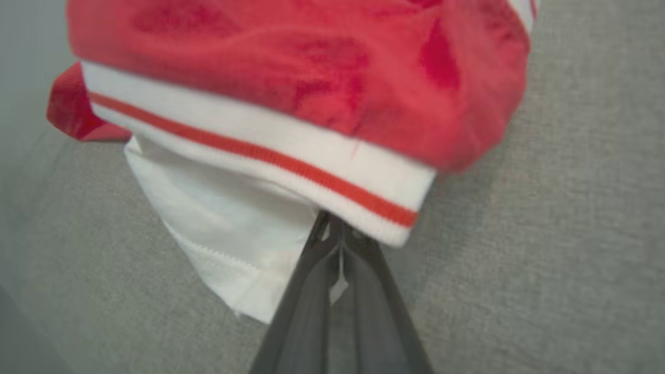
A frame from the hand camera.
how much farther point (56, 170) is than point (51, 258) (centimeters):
3
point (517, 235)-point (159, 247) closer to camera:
point (517, 235)
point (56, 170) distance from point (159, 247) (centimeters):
13
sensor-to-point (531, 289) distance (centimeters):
8
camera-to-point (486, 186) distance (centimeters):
10
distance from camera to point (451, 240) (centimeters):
9
